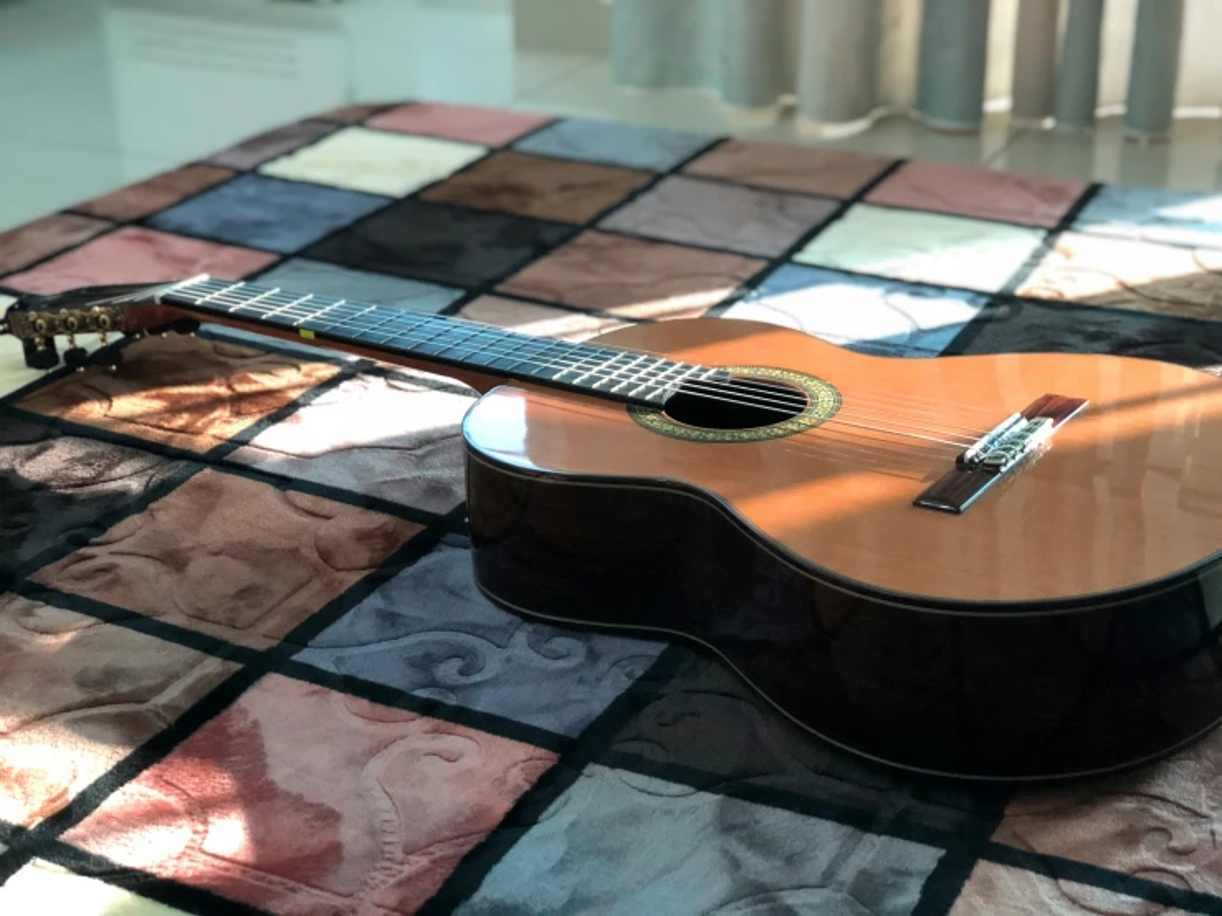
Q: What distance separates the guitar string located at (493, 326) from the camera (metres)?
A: approx. 1.61 metres
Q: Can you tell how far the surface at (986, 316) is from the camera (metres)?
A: approx. 1.88 metres
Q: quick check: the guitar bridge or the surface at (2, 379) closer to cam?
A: the guitar bridge
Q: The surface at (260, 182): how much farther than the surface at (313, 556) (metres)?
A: approx. 0.68 metres
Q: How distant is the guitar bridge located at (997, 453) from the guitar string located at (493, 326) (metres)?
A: approx. 0.40 metres
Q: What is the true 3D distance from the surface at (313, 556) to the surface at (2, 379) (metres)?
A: approx. 0.38 metres
